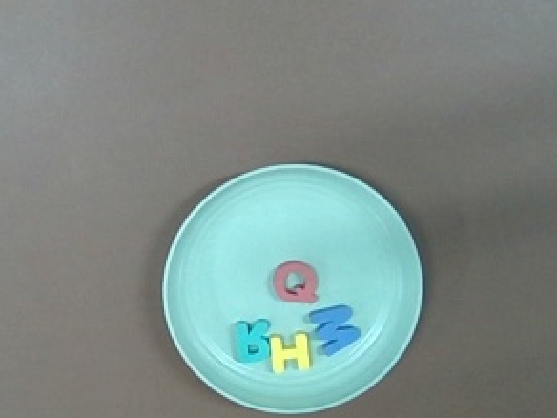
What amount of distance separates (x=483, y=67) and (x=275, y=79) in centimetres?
15.9

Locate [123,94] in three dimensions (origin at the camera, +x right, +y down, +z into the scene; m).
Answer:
(-0.121, -0.089, 0.565)

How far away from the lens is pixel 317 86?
1.908 ft

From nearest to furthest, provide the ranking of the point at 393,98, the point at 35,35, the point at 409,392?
the point at 35,35 < the point at 393,98 < the point at 409,392

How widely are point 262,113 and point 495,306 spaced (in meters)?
0.245

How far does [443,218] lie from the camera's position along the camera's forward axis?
610mm

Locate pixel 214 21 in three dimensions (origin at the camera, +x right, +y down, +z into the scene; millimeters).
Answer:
(-50, -143, 565)

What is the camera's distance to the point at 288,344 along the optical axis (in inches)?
23.87

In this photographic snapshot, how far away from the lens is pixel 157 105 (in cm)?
57.0

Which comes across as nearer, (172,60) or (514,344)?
(172,60)

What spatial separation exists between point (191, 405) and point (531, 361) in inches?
11.03

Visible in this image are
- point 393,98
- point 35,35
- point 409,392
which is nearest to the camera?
point 35,35

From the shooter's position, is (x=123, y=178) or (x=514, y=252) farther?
(x=514, y=252)

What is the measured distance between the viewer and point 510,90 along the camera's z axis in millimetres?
598

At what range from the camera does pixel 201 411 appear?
0.615 metres

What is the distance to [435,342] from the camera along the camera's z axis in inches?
24.66

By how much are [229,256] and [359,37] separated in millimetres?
197

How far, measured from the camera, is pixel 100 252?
1.916ft

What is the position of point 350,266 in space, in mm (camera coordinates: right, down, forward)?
(55, 46, 604)

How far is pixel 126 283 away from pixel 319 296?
15.6 cm

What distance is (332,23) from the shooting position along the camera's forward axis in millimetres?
575

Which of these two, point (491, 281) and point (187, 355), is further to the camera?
point (491, 281)

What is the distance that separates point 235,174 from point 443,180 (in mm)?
163
